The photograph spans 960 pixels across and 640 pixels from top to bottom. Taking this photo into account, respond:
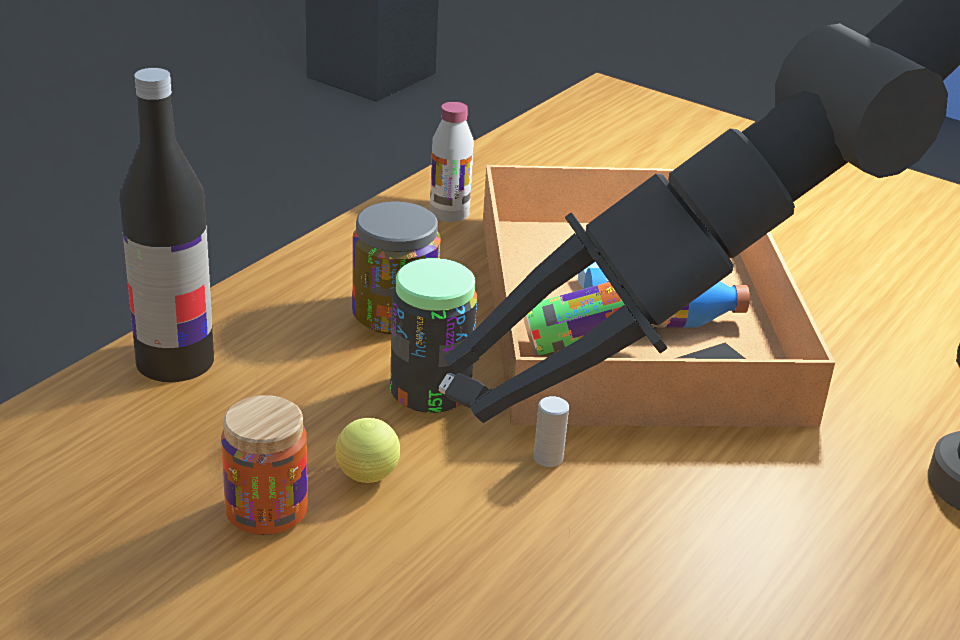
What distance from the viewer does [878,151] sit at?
809mm

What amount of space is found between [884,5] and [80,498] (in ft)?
12.561

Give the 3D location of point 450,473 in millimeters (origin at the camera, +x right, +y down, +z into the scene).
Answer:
(-26, 138, 1218)

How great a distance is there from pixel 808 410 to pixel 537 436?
27.3 centimetres

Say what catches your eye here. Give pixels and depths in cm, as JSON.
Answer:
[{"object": "jar", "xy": [429, 330], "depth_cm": 123.5}]

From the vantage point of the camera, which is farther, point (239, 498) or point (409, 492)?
point (409, 492)

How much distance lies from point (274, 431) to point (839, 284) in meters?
0.740

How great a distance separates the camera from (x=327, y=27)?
3526 mm

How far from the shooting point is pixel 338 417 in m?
1.279

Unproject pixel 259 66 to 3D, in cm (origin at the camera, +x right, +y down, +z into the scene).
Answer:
(-60.0, -69.0, 369.5)

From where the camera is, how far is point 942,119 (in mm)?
821

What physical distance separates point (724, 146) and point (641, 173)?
30.42 inches

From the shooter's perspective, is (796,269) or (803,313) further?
(796,269)

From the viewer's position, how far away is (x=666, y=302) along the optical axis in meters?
0.819

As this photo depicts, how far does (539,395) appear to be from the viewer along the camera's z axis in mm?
1267

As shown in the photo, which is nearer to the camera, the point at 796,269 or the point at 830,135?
the point at 830,135

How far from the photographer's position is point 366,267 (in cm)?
136.5

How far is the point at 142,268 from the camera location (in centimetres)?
124.6
